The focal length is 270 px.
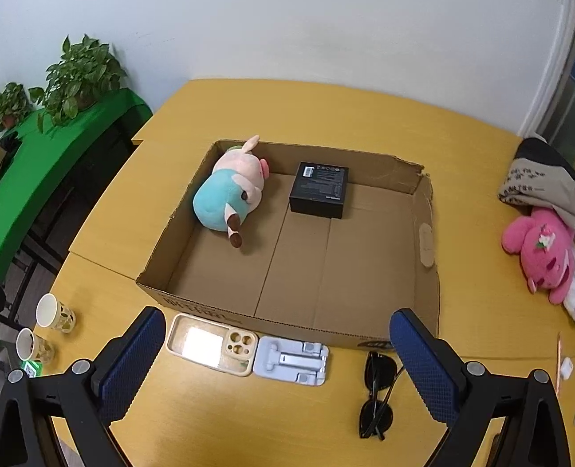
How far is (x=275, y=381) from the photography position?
0.375 metres

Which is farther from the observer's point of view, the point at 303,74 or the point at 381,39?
the point at 303,74

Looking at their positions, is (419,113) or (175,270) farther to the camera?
(419,113)

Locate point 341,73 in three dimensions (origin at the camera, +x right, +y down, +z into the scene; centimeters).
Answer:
(18.5, -52.7, 78.8)

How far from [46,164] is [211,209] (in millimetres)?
889

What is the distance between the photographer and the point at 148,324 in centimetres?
9.2

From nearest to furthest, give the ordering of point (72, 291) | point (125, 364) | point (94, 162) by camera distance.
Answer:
point (125, 364) < point (72, 291) < point (94, 162)

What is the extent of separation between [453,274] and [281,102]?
26.38 inches

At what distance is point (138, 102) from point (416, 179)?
3.965 ft

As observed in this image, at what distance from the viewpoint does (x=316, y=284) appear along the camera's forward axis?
455 millimetres

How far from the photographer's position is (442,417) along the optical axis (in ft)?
0.208

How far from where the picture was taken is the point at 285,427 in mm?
334

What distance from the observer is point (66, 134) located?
2.743 ft

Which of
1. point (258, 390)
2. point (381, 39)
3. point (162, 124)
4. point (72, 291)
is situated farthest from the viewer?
point (162, 124)

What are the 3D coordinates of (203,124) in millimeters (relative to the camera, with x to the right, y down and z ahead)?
(-243, -318, 732)

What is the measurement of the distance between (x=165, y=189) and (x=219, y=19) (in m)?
0.624

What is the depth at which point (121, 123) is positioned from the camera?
1056 millimetres

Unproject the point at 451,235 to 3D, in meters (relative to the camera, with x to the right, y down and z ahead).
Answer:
(0.341, 0.005, 0.496)

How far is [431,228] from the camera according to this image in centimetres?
42.5

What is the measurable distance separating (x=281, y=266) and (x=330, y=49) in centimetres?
70.3

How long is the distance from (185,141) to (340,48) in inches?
22.02

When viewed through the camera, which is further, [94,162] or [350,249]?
[94,162]

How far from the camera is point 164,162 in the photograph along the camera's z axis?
0.652m
